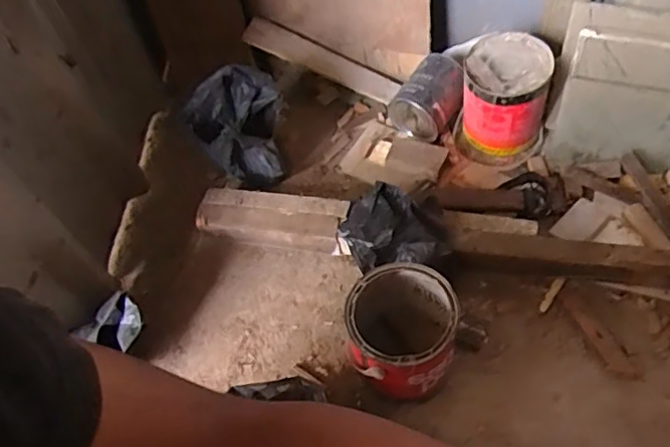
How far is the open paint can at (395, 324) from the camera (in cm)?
81.2
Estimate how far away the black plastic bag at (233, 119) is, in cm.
97.3
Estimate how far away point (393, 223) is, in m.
0.83
